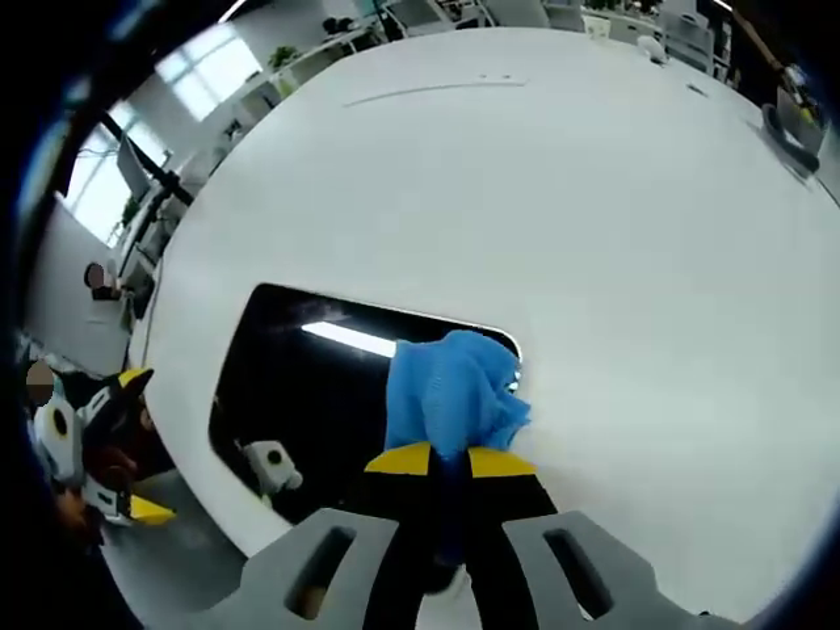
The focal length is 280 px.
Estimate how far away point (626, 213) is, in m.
0.155
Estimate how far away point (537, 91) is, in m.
0.242
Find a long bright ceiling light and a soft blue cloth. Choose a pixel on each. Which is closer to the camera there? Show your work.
Long bright ceiling light: at (365, 341), depth ≈ 16.3 cm
Soft blue cloth: at (450, 399), depth ≈ 10.6 cm
Compare the depths: 10.6 < 16.3
Closer: soft blue cloth
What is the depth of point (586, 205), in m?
0.166
